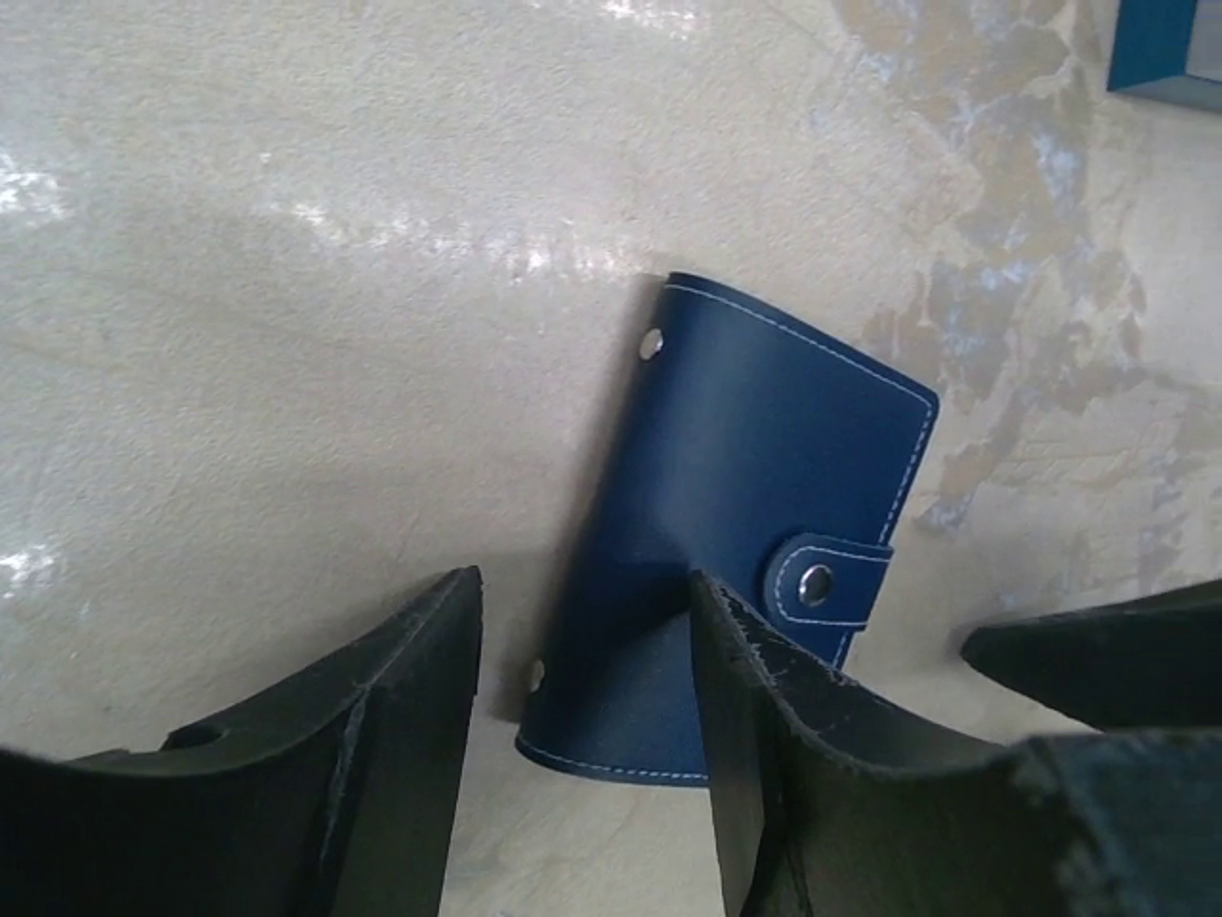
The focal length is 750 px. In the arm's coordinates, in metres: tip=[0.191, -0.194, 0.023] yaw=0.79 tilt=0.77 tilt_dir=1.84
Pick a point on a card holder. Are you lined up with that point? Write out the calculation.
Card holder: pixel (770, 447)
Spot straight below the gripper: (579, 585)
Error right in the image ≈ 0.042 m
Error up in the image ≈ 0.026 m
Image right, in the arm's axes = (cos(yaw), sin(yaw)) = (cos(0.79), sin(0.79)) = (0.704, 0.710)
Image up, in the arm's axes = (-sin(yaw), cos(yaw)) = (-0.710, 0.704)
Move = error right × image right + error up × image up = 0.042 × (0.704, 0.710) + 0.026 × (-0.710, 0.704) = (0.011, 0.048) m
Goal = tip + move = (0.191, -0.194) + (0.011, 0.048) = (0.202, -0.146) m
Distance to move = √(0.011² + 0.048²) = 0.049 m
Lined up (within 0.02 m)? 0.049 ≥ 0.02, so no
